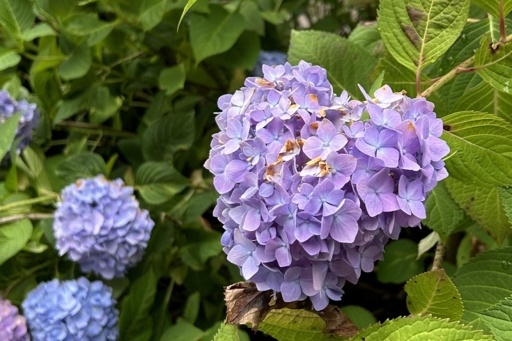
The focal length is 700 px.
depth reading for the spot at (482, 174): 456 mm
the spot at (482, 174) to the spot at (406, 108) dist: 80 mm
the spot at (406, 108) depth: 418 mm
the green leaf seen at (334, 59) depth value: 564 mm
the spot at (288, 163) distance from lens: 400 mm
distance from camera to the spot at (439, 280): 439 mm
